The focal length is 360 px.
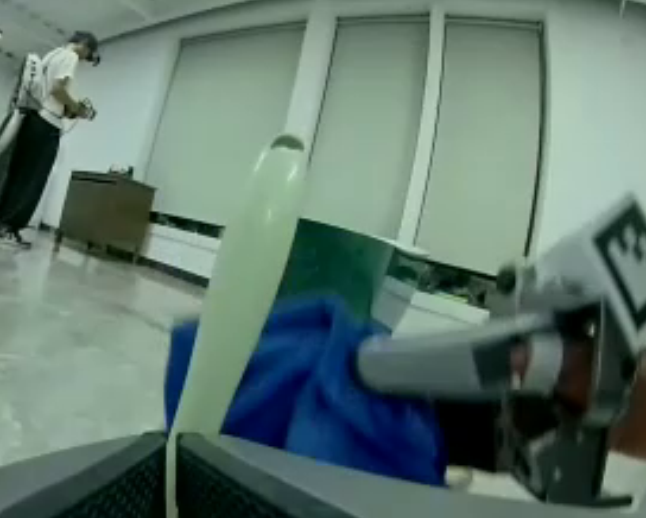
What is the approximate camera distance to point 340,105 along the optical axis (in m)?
2.897

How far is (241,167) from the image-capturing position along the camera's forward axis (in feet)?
10.031

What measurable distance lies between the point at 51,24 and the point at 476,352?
5864 millimetres

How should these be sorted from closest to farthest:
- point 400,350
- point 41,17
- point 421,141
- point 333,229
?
point 400,350, point 333,229, point 421,141, point 41,17

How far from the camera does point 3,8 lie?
2773 millimetres

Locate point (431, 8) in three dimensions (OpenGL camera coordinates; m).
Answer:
(0.993, 1.932, -2.691)

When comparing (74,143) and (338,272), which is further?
(74,143)

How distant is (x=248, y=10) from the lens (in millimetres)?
3107

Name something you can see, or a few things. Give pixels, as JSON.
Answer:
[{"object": "pale green toilet brush", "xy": [236, 293]}]

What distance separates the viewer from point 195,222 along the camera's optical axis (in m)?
3.139

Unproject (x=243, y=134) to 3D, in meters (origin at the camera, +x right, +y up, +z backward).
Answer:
(-0.655, 1.123, -3.089)

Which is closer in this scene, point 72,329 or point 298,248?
point 72,329

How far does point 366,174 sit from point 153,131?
87.72 inches

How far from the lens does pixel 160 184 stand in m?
3.263

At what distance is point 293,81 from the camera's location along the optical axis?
302.0cm

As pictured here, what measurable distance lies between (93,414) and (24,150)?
2309 millimetres

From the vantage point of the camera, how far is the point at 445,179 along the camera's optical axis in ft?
8.618

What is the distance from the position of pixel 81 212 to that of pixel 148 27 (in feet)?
8.304
